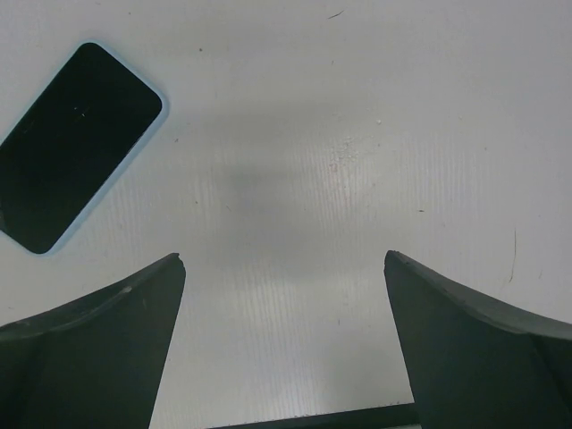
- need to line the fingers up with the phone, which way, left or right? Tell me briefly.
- Horizontally, the phone is offset from the gripper to the left.
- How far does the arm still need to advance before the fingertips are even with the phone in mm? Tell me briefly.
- The remaining forward travel before the fingers are even with the phone is 128 millimetres.
